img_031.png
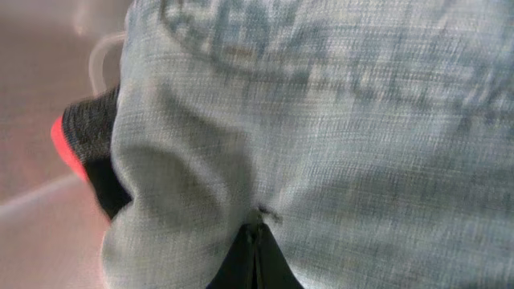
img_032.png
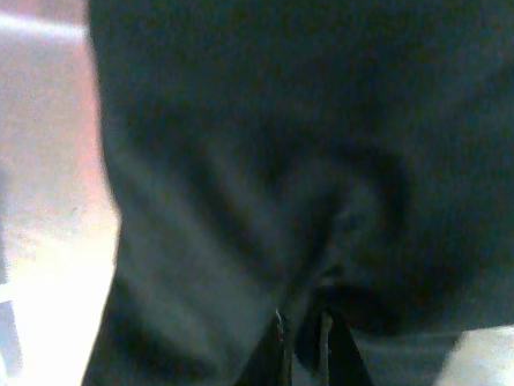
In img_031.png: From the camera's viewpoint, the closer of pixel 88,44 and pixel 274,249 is pixel 274,249.
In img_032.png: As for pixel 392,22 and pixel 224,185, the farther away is pixel 224,185.
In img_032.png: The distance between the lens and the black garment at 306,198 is 6.1 inches.
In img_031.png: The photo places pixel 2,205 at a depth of 7.8 inches.
